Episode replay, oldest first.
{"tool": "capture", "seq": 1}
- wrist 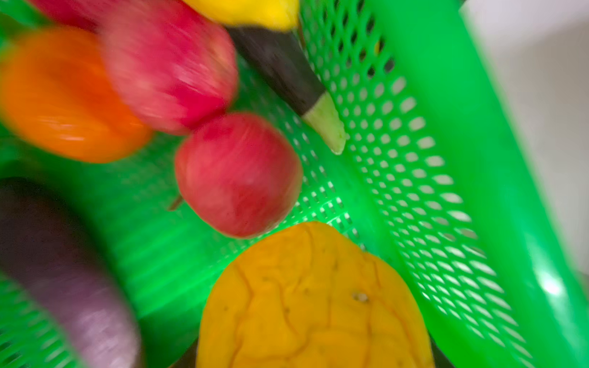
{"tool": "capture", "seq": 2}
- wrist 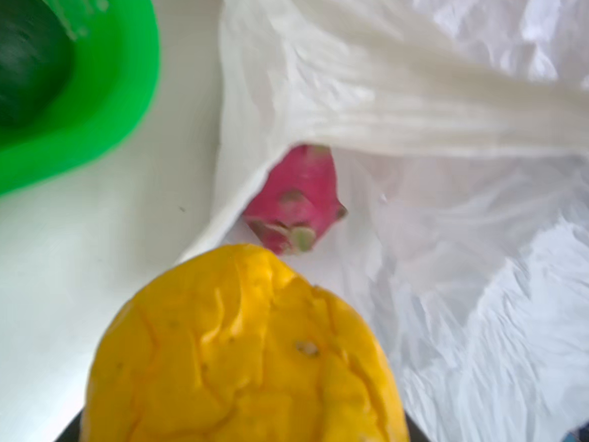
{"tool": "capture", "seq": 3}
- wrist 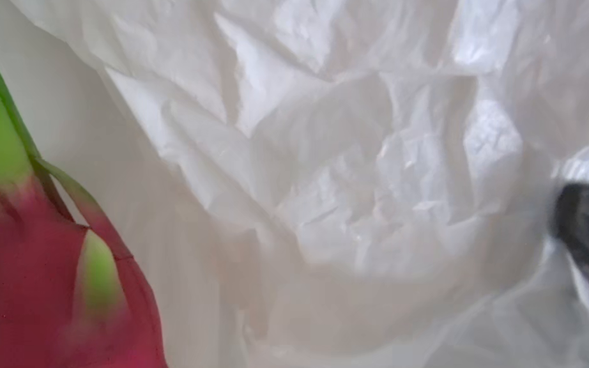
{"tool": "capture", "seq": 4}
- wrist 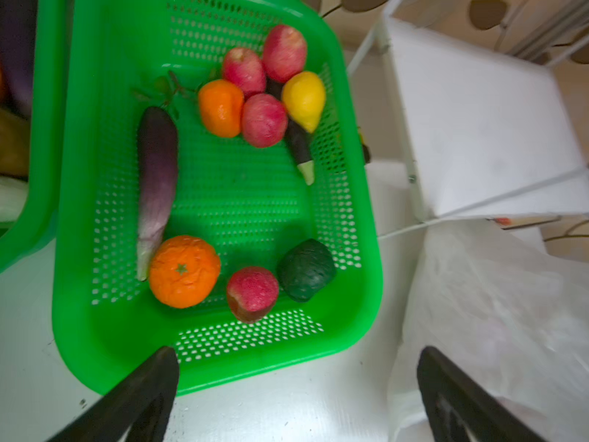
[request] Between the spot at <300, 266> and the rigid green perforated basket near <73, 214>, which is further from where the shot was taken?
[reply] The spot at <300, 266>.
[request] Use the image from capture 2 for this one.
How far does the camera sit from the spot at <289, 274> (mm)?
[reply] About 81 millimetres.
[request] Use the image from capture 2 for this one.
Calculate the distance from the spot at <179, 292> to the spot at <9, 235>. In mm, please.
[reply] About 185 millimetres.
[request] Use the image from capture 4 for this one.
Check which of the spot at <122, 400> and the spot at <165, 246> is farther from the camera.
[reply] The spot at <165, 246>.
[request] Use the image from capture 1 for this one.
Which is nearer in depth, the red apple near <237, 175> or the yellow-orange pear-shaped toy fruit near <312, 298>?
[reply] The yellow-orange pear-shaped toy fruit.
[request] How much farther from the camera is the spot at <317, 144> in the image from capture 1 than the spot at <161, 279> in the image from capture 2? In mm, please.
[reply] 88 millimetres.
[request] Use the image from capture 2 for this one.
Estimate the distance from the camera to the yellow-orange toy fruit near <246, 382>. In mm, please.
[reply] About 61 millimetres.
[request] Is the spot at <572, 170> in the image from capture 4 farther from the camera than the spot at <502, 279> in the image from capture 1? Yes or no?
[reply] Yes.
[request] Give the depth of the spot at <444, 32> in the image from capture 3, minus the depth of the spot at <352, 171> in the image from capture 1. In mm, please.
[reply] -27 millimetres.
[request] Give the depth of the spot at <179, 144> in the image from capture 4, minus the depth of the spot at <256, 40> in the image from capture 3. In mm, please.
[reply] 179 millimetres.
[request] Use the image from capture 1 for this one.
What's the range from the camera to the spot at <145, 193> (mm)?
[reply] About 169 millimetres.
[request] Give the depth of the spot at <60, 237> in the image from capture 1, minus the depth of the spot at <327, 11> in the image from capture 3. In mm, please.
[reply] 22 millimetres.
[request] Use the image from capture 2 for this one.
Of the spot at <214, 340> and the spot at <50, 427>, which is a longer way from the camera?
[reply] The spot at <50, 427>.
